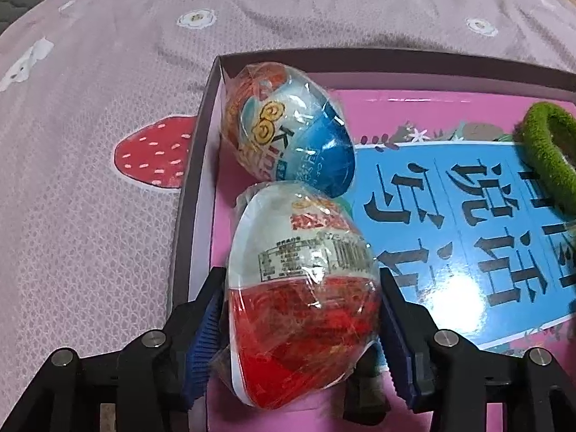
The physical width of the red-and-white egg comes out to 0.05 m.
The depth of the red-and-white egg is 0.09 m.
